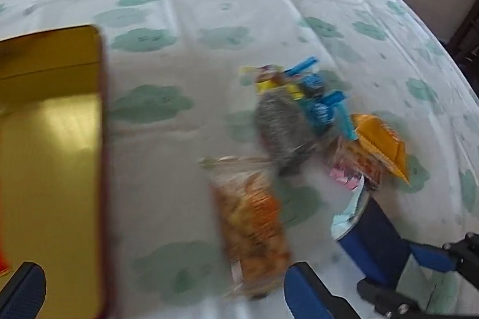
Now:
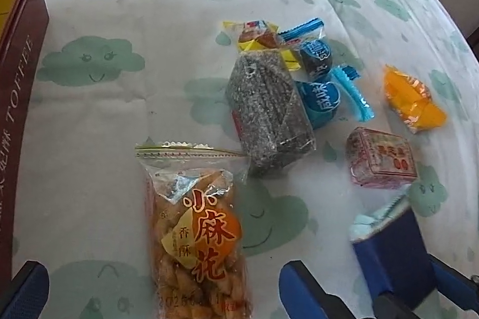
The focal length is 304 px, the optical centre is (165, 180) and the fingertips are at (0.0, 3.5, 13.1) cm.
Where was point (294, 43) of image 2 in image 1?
[296, 78]
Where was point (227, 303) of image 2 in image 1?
[276, 256]
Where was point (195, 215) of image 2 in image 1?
[248, 199]
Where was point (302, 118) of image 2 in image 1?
[308, 131]
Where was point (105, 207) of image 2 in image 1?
[183, 205]
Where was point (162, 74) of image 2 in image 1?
[206, 110]
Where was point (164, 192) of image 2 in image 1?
[223, 189]
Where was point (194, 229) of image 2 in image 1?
[249, 208]
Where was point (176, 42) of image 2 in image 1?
[212, 86]
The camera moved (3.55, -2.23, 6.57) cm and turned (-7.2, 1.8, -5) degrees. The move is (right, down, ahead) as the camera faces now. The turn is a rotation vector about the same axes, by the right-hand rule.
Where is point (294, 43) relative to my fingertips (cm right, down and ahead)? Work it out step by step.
Match in image 1: (296, 78)
Lens distortion: too large to triangulate
Estimated depth ≈ 18.9 cm
Right of the camera ≈ 9.3 cm
Down from the camera ≈ -9.9 cm
From the fingertips = (right, down, depth) - fingertips = (9.3, -9.9, 18.9) - (0.0, 3.5, 13.1) = (9.3, -13.4, 5.8) cm
Between the fingers? no
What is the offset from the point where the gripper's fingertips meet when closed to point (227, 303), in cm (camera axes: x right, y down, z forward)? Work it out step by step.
Match in image 1: (276, 256)
Lens distortion: large, but it has little effect on this depth
With the camera's turn undone = (276, 256) rotated by (7.2, -1.8, 5) degrees = (258, 224)
Disparity in y = 224 - 303 = -79 px
Pixels from centre = 224 - 180 = 44 px
Depth = (focal length × move down - pixels from centre × move ahead) / disparity = (304 × (-2.23) - 44 × 6.57) / (-79) = (-677.92 - 289.08) / (-79) = -967 / (-79) = 12.2 cm
Right of the camera ≈ 2.7 cm
Down from the camera ≈ 5.3 cm
From the fingertips = (right, down, depth) - fingertips = (2.7, 5.3, 12.2) - (0.0, 3.5, 13.1) = (2.7, 1.8, -0.9) cm
Between the fingers? maybe
